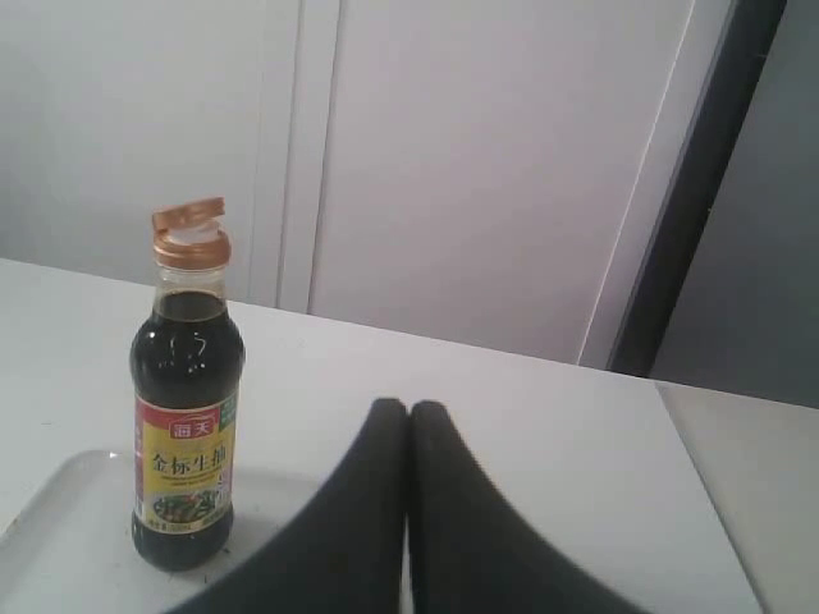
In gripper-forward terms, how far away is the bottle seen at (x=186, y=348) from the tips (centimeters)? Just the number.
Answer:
22.8
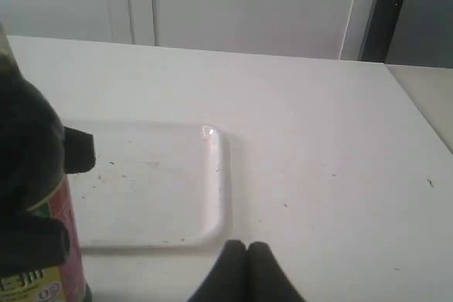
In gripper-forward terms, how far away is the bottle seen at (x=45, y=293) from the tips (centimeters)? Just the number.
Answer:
6.2
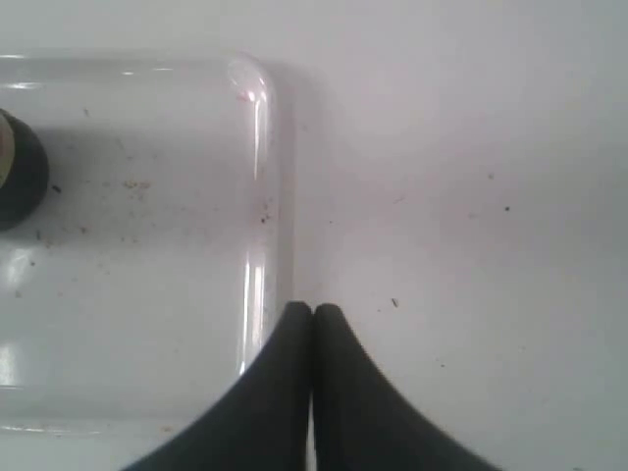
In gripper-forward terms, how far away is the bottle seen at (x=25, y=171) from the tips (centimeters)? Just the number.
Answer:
12.6
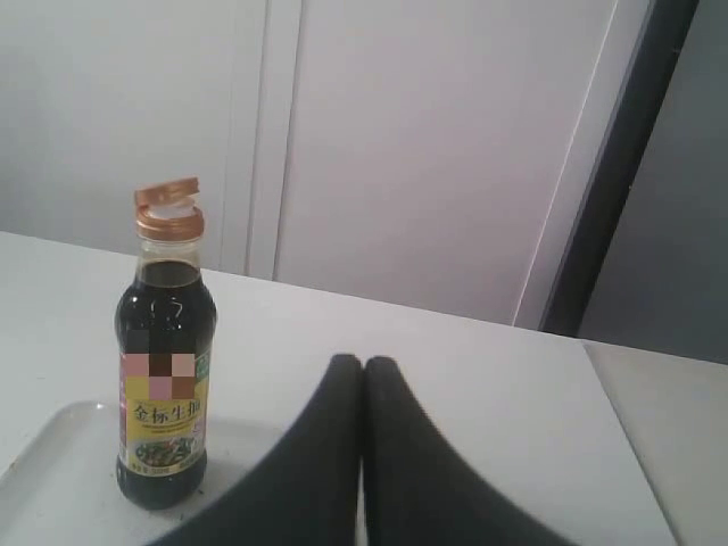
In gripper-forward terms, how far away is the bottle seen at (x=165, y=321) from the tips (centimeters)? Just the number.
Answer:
22.6
